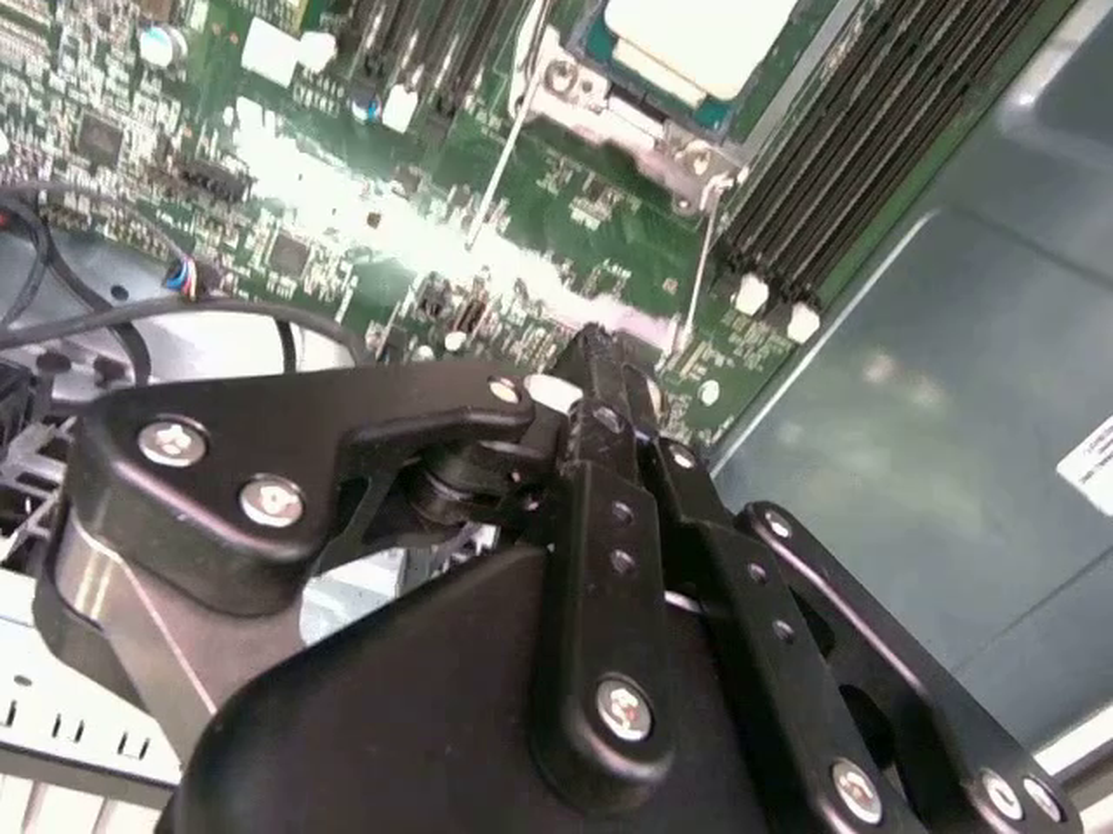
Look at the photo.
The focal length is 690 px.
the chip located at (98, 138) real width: 0.012 m
